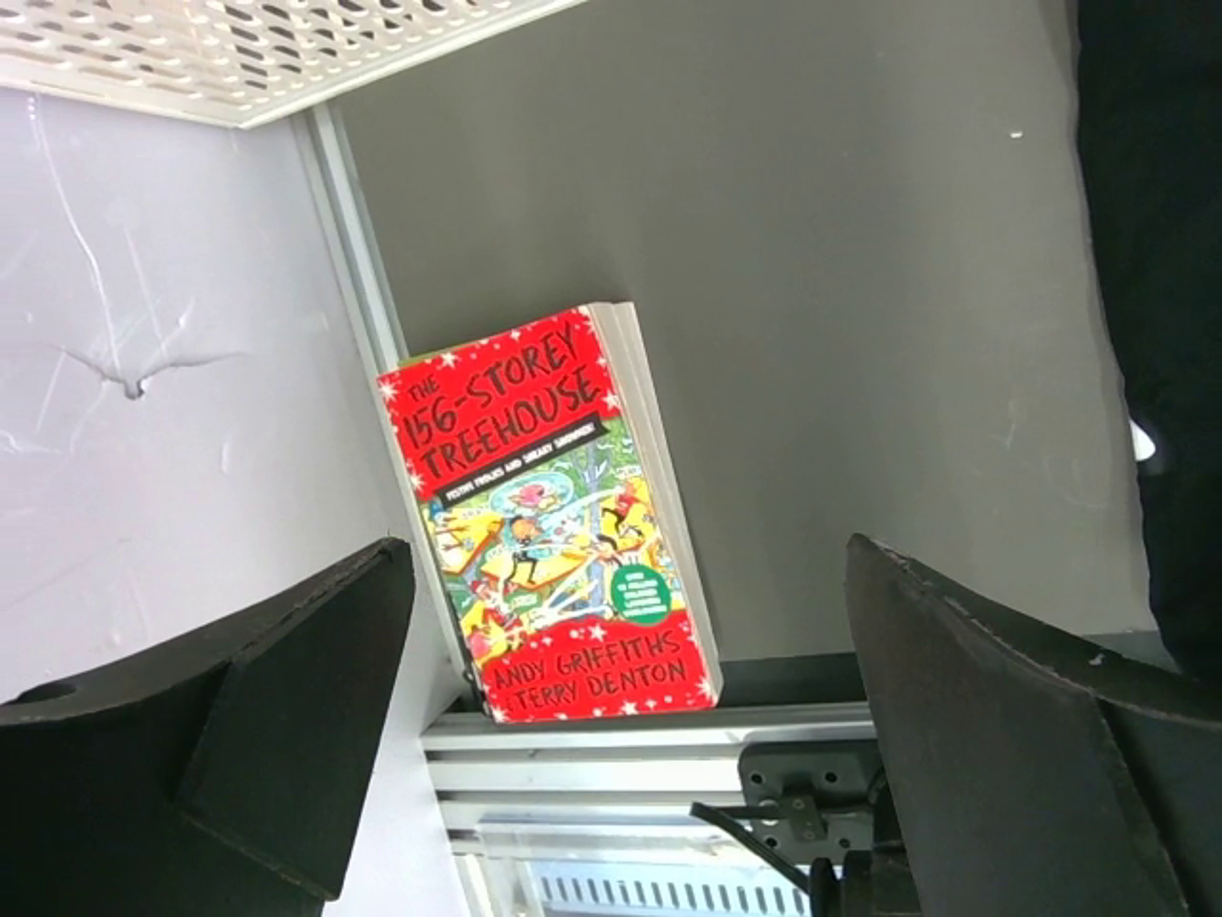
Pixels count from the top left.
[INFO] the book estimated length: 196mm
[INFO] the book physical width: 134mm
[INFO] point-to-point distance the black cloth at (1152,52)–the book at (527,428): 294mm
